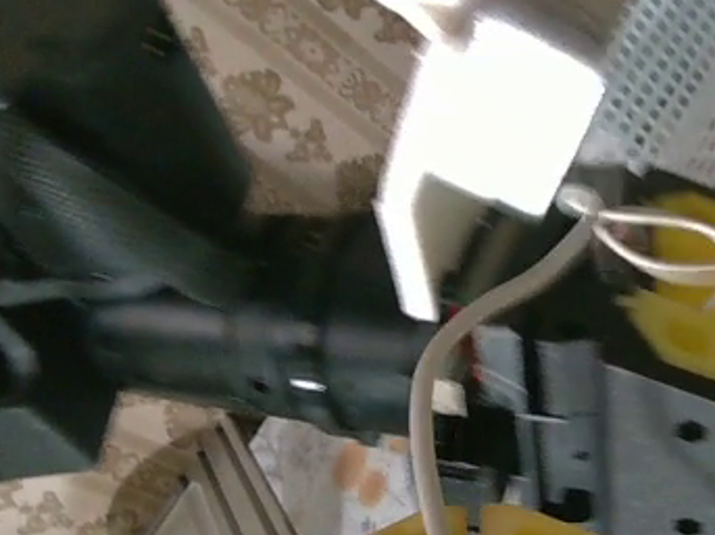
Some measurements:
Which is more close to camera, point <99, 73> or point <703, 286>? Tell me briefly.
=> Should be point <99, 73>.
Need depth of point <555, 207> from the camera. Tell me briefly.
=> Roughly 187mm from the viewpoint.
Point <319, 219> and point <63, 259>: which of them is farther from the lens? Tell me briefly.
=> point <319, 219>
What distance separates point <553, 9> from the camera? Tell me briefly.
=> 129mm or so.
What's the distance from my viewpoint to point <578, 282>? Tell me briefly.
=> 170mm or so.
